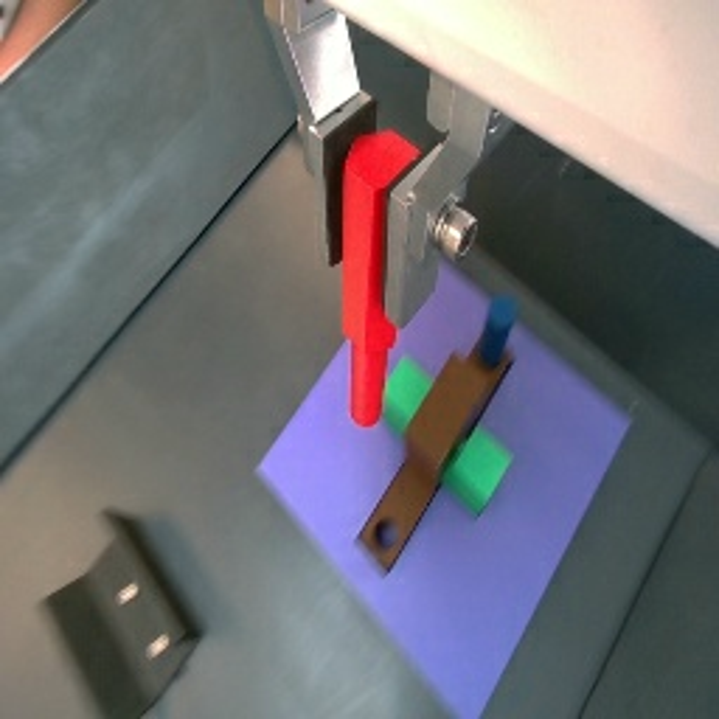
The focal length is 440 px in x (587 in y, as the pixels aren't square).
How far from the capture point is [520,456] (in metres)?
0.370

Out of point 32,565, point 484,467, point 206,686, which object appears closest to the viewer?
point 484,467

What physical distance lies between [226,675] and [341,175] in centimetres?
38.1

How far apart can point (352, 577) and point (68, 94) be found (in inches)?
18.70

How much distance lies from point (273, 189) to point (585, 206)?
1.159ft

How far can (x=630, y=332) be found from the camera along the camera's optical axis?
1.334 ft

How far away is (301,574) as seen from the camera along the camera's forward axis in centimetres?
41.3

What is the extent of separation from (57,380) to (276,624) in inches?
12.63

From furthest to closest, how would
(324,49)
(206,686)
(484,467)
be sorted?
(206,686) > (484,467) > (324,49)

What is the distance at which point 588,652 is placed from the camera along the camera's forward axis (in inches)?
14.52

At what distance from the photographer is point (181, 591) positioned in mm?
420

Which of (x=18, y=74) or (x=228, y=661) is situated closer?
(x=228, y=661)

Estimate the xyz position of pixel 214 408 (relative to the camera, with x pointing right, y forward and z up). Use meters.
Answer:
(-0.148, 0.473, -0.040)

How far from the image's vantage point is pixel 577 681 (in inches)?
14.32

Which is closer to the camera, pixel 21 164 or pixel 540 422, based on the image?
pixel 540 422

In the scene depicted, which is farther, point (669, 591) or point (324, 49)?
point (669, 591)

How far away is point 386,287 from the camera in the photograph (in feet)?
0.446

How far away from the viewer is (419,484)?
0.362 metres

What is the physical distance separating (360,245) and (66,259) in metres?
0.470

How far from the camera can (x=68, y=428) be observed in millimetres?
485

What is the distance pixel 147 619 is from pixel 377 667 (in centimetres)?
21.8

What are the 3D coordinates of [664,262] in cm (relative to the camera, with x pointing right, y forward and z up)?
(24.9, 34.5, 5.8)

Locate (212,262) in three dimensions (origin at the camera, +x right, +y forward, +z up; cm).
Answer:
(-16.9, 52.9, 8.7)
